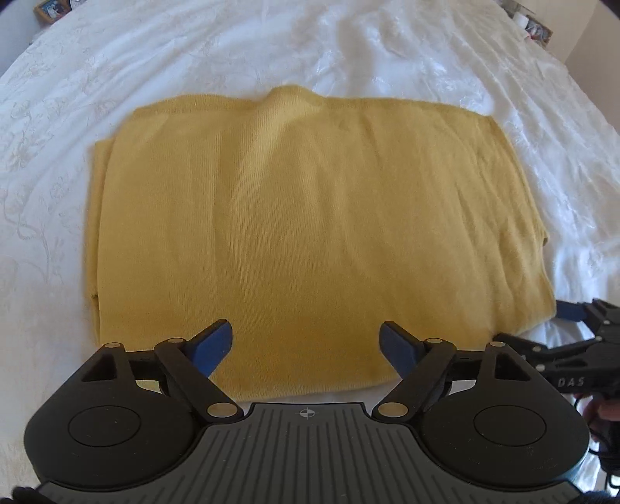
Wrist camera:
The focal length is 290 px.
Measure the yellow knit garment at x=302, y=216 to the spot at x=309, y=110, straight line. Roughly is fine. roughly 0.11 m
Is it more than 0.4 m from the camera to the spot at x=401, y=245? Answer yes or no. No
I need to know which is nearer the camera, the spot at x=309, y=110 or the yellow knit garment at x=302, y=216. the yellow knit garment at x=302, y=216
depth from camera for the spot at x=312, y=193
Roughly is fine. About 0.20 m from the camera.
If you measured from the camera, would the spot at x=381, y=300 or the spot at x=80, y=111 be closer? Looks like the spot at x=381, y=300.
Does the spot at x=482, y=272 fall at a range of less than 0.1 m from the camera? Answer yes or no. No
